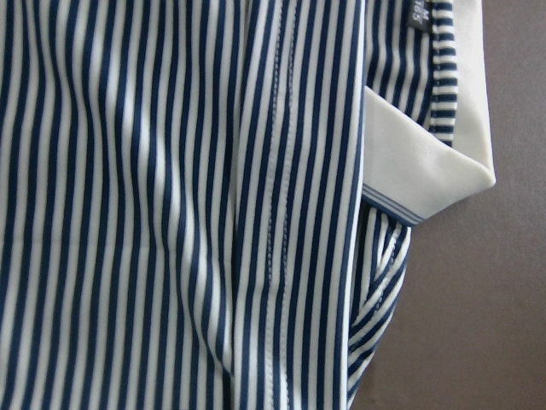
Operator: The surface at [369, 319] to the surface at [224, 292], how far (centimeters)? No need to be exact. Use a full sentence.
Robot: The Euclidean distance from the surface at [369, 319] to the surface at [224, 292] measures 6 cm.
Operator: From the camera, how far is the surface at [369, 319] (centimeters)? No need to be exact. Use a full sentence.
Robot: As far as I can tell, the surface at [369, 319] is 16 cm from the camera.
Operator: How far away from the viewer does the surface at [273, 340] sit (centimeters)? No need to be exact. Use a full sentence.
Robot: Seen from the camera, the surface at [273, 340] lies at a depth of 15 cm.
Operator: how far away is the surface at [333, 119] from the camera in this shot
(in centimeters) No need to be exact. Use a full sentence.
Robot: The camera depth at the surface at [333, 119] is 15 cm.
